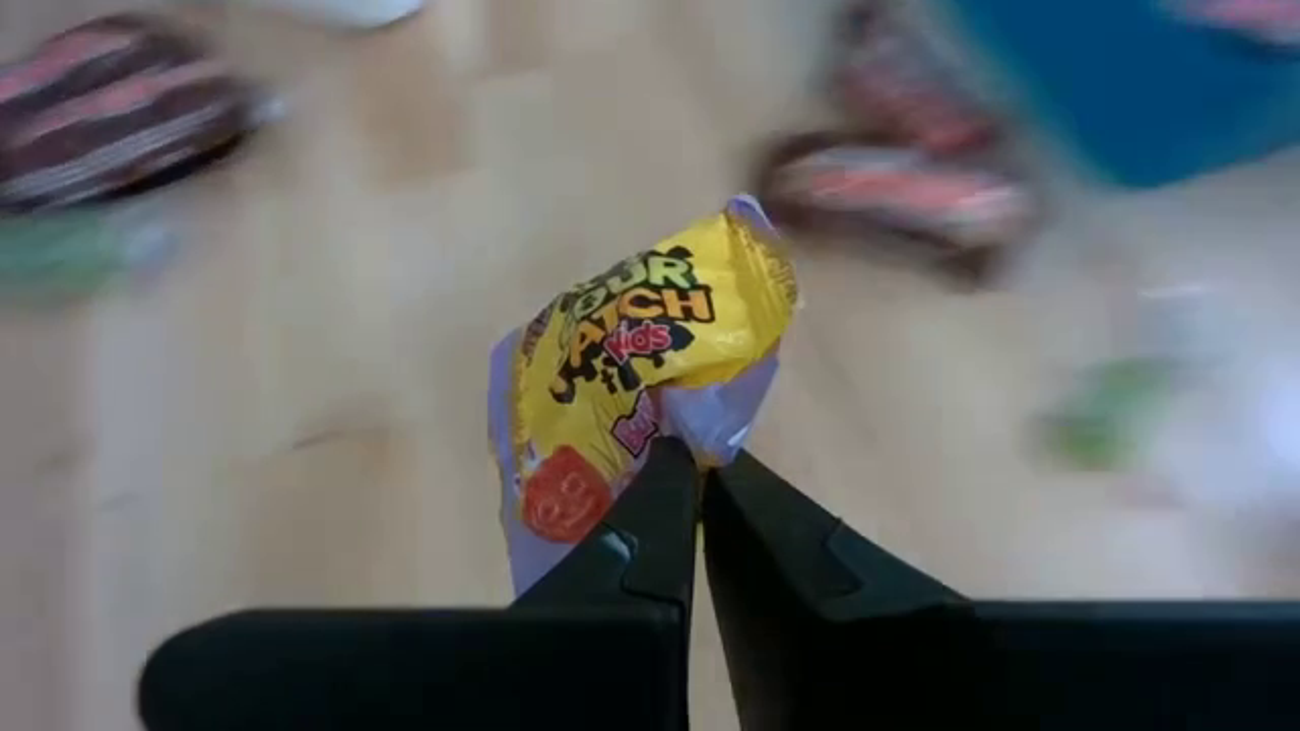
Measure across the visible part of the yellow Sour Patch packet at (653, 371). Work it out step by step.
Actual span: about 6.6 cm
Edges: (500, 469), (795, 282)
Apparent span = sqrt((795 - 500)^2 + (469 - 282)^2) = 349 px
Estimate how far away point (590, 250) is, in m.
0.237
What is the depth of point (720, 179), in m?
0.254
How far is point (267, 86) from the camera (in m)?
0.267
